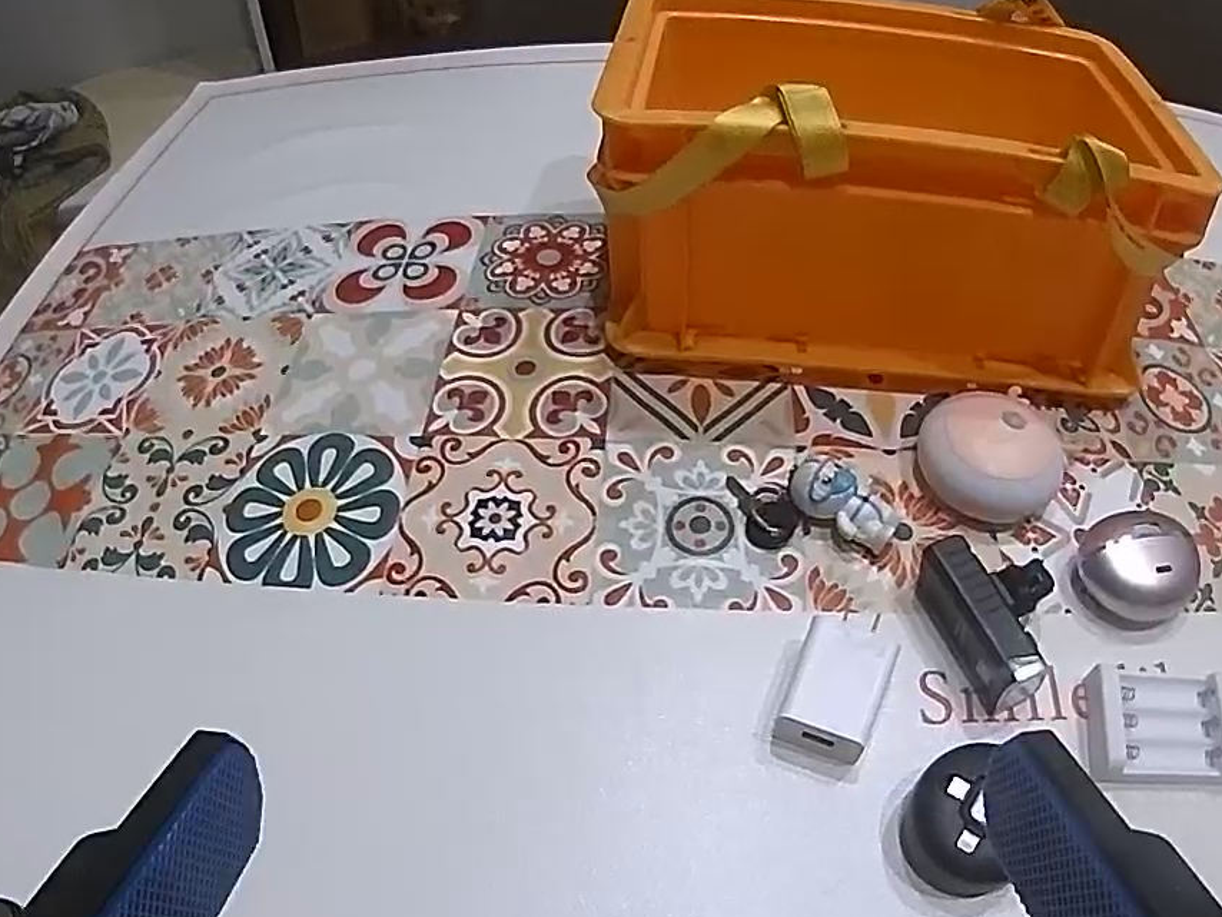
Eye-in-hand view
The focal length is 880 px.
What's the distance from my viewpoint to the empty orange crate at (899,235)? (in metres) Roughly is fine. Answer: 0.37 m from the camera.
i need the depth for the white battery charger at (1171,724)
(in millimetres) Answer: About 309 mm from the camera.
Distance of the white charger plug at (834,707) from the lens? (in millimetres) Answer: Roughly 311 mm.
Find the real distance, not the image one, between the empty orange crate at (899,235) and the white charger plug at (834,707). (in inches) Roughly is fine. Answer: The distance is about 8 in.
